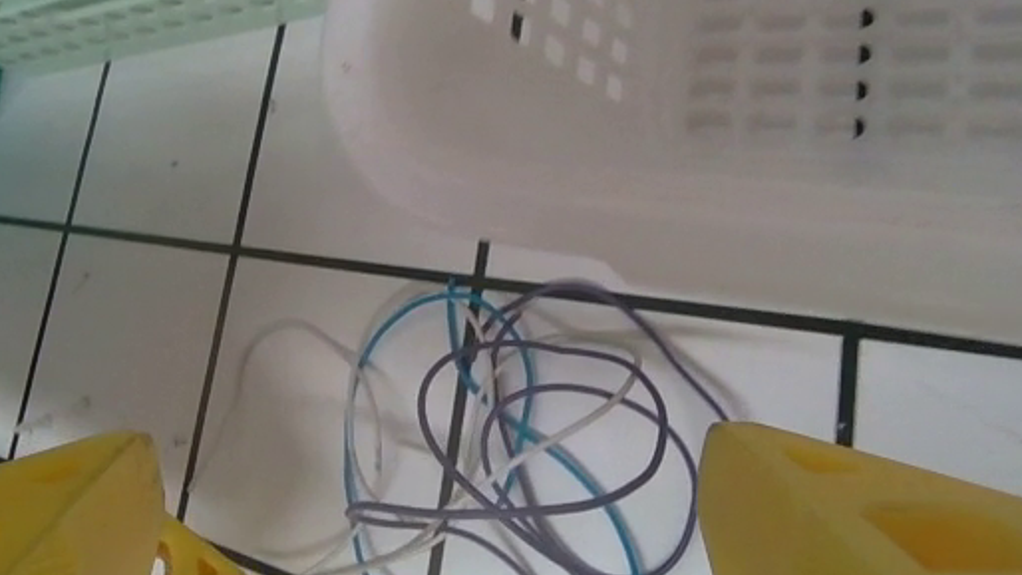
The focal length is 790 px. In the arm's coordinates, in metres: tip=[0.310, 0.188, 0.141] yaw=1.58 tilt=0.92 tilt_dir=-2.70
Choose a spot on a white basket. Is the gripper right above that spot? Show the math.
White basket: at (686, 22)
Spot straight below the gripper: (675, 460)
Error right in the image ≈ 0.020 m
Error up in the image ≈ 0.117 m
Image right, in the arm's axes = (cos(yaw), sin(yaw)) = (cos(1.58), sin(1.58)) = (-0.009, 1.000)
Image up, in the arm's axes = (-sin(yaw), cos(yaw)) = (-1.000, -0.009)
Move = error right × image right + error up × image up = 0.020 × (-0.009, 1.000) + 0.117 × (-1.000, -0.009) = (-0.117, 0.019) m
Target = tip + move = (0.310, 0.188) + (-0.117, 0.019) = (0.193, 0.207) m
Distance to move = √((-0.117)² + 0.019²) = 0.119 m
Lined up (within 0.02 m)? 0.119 ≥ 0.02, so no
